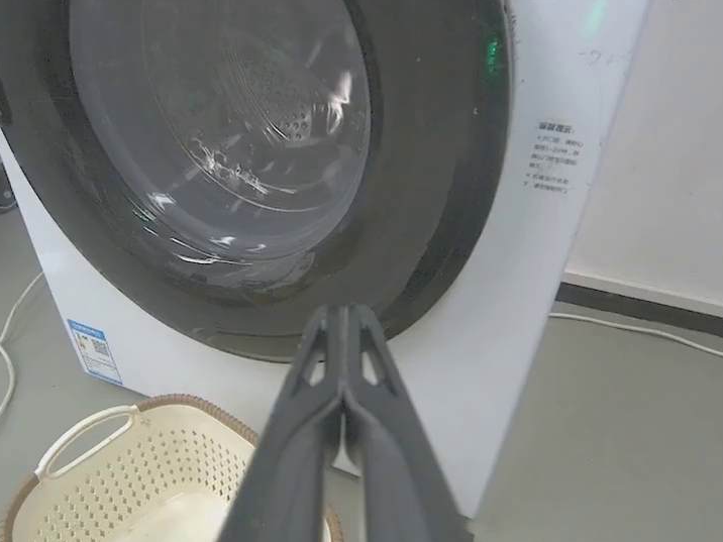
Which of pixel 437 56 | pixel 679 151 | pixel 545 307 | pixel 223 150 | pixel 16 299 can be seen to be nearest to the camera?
pixel 437 56

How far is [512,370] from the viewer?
442mm

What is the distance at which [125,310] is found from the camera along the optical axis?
0.61 metres

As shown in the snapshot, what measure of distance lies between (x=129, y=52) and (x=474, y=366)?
0.43 metres

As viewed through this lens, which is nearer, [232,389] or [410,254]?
[410,254]

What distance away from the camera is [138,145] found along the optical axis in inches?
19.81

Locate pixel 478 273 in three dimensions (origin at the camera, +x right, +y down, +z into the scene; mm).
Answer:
(93, 2, 404)

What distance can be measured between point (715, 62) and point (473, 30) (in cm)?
65.7

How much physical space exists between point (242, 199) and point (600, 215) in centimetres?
66.5

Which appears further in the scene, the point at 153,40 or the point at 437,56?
the point at 153,40

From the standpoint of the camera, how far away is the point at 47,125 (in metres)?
0.47

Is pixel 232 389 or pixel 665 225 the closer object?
pixel 232 389

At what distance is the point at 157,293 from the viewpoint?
0.50 meters

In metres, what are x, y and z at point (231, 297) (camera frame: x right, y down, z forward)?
(-0.122, 0.024, 0.456)

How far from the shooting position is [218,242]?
1.671ft

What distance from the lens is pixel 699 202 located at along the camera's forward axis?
0.82 m

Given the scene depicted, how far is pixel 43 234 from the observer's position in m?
0.59

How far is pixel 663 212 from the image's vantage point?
851 mm

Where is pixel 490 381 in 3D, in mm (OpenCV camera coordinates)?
(117, 101, 458)

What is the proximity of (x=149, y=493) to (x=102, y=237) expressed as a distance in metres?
0.32

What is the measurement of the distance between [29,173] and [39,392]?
41.7 cm

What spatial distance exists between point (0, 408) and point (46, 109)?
20.08 inches

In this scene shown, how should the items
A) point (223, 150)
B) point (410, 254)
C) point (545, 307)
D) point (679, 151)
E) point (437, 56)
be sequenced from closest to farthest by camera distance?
point (437, 56) < point (410, 254) < point (545, 307) < point (223, 150) < point (679, 151)
